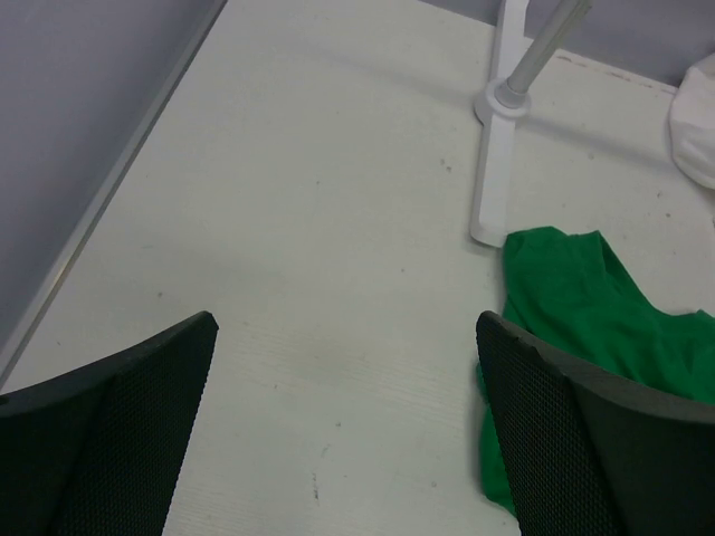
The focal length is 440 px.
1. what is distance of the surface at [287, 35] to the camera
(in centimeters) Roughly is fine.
51
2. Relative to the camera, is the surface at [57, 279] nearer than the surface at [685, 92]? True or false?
True
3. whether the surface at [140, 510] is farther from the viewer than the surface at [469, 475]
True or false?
False
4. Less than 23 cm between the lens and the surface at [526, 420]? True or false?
True
